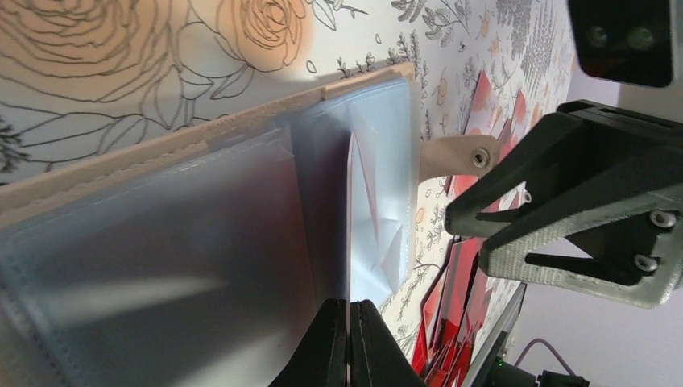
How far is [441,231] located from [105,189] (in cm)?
20.4

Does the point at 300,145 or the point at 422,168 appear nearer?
the point at 300,145

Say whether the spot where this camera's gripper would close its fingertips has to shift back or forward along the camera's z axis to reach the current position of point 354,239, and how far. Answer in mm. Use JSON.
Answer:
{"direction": "forward", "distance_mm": 29}

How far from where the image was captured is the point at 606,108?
165mm

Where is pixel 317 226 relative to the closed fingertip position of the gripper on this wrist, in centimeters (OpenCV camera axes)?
(-1.0, -2.4, 1.2)

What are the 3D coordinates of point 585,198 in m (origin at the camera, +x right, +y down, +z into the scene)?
(0.089, 0.002, 0.127)

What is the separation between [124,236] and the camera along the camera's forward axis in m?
0.064

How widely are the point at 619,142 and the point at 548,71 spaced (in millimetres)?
333

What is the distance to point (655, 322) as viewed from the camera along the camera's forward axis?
65.9cm

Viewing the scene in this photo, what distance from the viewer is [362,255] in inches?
5.17

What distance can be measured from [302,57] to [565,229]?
0.366 ft

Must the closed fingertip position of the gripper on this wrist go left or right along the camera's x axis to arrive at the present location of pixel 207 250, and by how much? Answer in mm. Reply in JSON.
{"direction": "left", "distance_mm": 32}

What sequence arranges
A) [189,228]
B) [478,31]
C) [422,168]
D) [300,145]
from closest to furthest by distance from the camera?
[189,228] → [300,145] → [422,168] → [478,31]

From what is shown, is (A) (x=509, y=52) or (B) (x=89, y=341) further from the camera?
(A) (x=509, y=52)

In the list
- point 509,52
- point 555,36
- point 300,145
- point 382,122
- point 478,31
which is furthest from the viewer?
point 555,36

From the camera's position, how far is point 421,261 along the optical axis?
0.214 m

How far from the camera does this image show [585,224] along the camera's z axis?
0.416 ft

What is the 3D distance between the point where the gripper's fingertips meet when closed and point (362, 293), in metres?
0.045

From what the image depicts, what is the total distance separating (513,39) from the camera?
271mm

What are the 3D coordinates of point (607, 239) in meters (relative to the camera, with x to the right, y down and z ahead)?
(0.114, 0.020, 0.148)

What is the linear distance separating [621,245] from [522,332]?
0.795 m

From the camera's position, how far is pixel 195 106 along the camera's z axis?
77 mm

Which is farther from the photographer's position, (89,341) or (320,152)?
(320,152)

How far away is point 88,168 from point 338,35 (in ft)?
0.259

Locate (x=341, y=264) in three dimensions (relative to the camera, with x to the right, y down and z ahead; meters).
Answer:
(0.000, 0.025, 0.120)

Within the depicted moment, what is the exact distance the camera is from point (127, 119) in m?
0.067
